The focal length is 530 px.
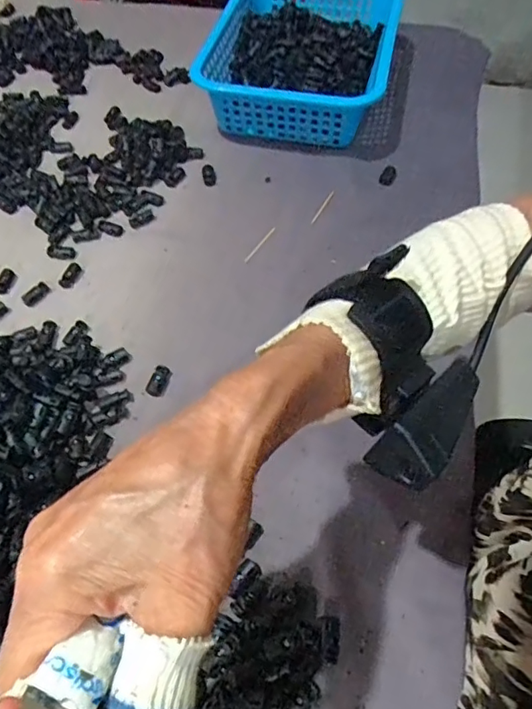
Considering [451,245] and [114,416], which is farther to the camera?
[114,416]

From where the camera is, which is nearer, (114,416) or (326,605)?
(326,605)

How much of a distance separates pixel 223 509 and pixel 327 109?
0.541 m

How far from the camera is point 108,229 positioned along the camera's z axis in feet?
1.864

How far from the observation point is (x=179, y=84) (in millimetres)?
712

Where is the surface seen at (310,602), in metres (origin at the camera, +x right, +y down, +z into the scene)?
(0.031, 0.171, 0.364)

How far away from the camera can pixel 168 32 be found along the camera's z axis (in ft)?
2.942

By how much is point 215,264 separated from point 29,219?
0.217 m

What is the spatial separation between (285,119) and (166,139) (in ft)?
0.483

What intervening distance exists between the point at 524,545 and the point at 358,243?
32.4 cm

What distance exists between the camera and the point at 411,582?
37.1cm

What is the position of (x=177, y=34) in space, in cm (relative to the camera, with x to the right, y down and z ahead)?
(-15.0, -54.1, 89.1)

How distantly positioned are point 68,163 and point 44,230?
110 millimetres

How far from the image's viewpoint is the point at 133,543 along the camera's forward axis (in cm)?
16.0

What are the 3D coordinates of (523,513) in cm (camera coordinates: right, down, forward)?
(15.8, 9.8, 33.1)

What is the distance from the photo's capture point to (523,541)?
0.350 metres

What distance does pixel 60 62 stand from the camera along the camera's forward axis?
749mm

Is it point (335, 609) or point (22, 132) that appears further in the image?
point (22, 132)

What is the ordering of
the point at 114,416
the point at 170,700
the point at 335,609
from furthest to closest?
the point at 114,416 > the point at 335,609 > the point at 170,700

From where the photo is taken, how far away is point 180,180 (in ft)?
1.999

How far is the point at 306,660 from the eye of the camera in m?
0.336

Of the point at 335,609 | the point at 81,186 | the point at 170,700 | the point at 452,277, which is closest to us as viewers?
the point at 170,700

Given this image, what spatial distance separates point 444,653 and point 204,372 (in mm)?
276
